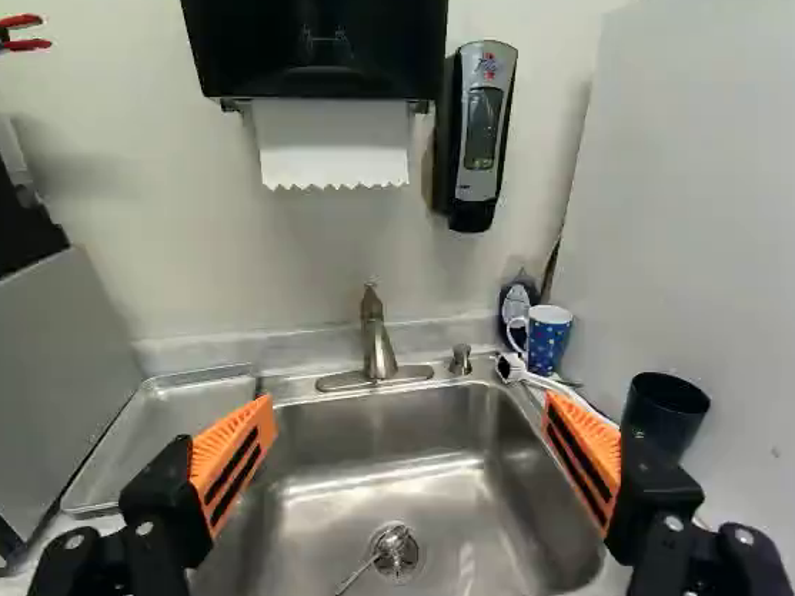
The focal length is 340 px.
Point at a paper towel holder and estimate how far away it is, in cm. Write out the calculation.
Location: (276, 32)
Edge pixels: (190, 39), (444, 39)
Apparent span = 444 − 190 = 254 px
Real span ≈ 28.7 cm
Distance from the camera = focal length × real span / apparent span = 340 × 28.7 / 254 = 38.4 cm
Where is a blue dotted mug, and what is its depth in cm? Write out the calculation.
Location: (550, 322)
Edge pixels: (507, 324), (564, 347)
Apparent span = √((564 − 507)² + (347 − 324)²) = 61 px
Real span ≈ 12.9 cm
Distance from the camera = focal length × real span / apparent span = 340 × 12.9 / 61 = 71.9 cm
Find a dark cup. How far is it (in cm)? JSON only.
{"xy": [651, 409], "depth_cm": 44.0}
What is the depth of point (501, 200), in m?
0.734
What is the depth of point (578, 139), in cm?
69.3
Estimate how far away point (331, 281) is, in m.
0.754
